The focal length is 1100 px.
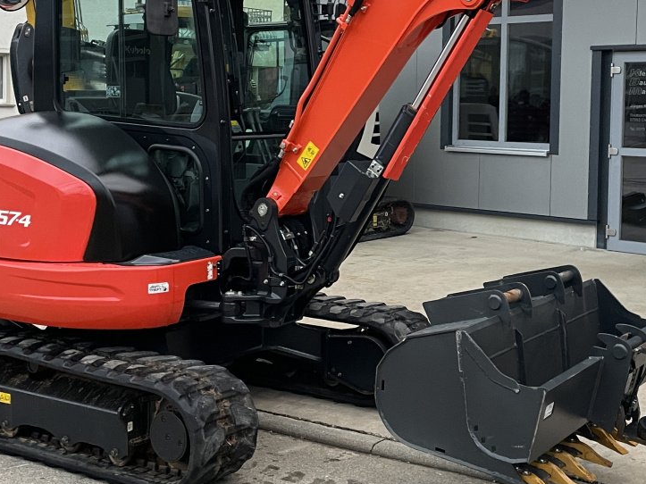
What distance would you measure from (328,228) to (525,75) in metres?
7.32

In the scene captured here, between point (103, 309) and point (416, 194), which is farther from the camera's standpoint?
point (416, 194)

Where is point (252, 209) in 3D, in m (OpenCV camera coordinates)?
(-0.34, -0.16, 5.42)

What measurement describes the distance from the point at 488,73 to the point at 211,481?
27.6 ft

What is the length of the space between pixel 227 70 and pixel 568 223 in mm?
6993

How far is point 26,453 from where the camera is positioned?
547 centimetres

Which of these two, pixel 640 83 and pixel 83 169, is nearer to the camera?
pixel 83 169

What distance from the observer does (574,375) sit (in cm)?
424

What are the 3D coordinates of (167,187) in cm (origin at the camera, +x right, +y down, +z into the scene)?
(-77, -28, 552)

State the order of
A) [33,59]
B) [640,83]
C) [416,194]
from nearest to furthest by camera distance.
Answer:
[33,59], [640,83], [416,194]

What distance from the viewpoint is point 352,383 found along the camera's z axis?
20.0 ft

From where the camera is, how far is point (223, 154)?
17.7ft

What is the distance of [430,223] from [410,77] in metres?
1.77

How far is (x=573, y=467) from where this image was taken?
4432 millimetres

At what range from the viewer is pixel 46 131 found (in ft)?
18.4

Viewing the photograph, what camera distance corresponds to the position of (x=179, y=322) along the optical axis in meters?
5.61

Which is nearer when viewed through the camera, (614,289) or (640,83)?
(614,289)

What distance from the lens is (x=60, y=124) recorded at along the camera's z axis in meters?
5.67

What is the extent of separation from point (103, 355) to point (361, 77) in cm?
177

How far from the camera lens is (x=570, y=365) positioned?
4.75 m

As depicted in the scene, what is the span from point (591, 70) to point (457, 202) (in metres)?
2.35

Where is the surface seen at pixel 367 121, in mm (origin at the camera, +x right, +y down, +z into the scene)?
(212, -574, 5163)

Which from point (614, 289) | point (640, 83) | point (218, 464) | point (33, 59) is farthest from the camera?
point (640, 83)
